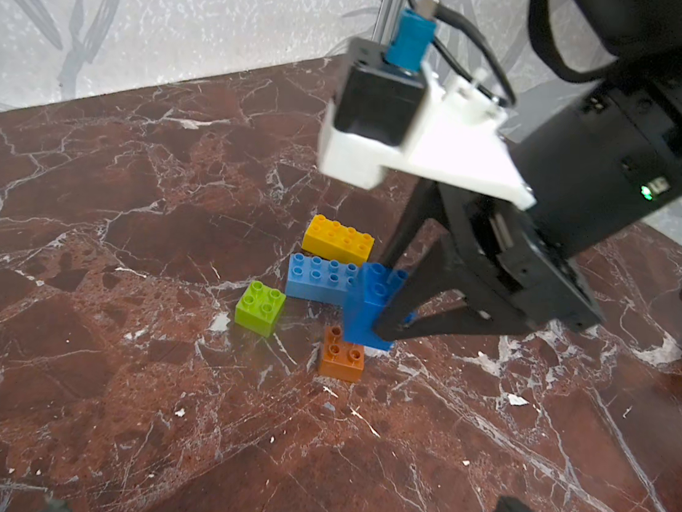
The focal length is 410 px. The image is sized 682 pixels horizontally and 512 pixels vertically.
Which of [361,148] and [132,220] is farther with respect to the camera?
[132,220]

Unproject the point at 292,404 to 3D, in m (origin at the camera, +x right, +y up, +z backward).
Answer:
(-0.037, -0.102, -0.296)

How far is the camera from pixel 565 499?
30.6 cm

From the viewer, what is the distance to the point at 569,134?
191mm

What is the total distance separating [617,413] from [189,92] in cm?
58.5

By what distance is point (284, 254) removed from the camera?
39.9 centimetres

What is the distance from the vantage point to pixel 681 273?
0.551 meters

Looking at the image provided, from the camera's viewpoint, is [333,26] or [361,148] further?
[333,26]

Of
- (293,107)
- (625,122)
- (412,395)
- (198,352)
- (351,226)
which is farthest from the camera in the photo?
(293,107)

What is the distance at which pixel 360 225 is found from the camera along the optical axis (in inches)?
18.11

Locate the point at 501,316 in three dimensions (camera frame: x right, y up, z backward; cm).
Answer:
(7.6, -2.8, -21.4)

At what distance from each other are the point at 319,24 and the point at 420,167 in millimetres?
689

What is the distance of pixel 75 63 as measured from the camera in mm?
504

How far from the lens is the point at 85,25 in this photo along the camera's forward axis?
49.1 centimetres

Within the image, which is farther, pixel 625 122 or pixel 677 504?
pixel 677 504

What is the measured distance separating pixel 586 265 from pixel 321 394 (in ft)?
1.194

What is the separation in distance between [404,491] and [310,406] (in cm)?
8.1

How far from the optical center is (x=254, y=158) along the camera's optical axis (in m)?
0.497

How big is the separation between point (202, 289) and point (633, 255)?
0.510 metres

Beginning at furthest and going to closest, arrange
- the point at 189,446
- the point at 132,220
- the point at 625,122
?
1. the point at 132,220
2. the point at 189,446
3. the point at 625,122

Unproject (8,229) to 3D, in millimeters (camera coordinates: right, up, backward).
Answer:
(-294, 22, -330)

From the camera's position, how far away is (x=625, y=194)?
18.6 centimetres

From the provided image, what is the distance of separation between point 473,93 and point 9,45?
1.750 feet
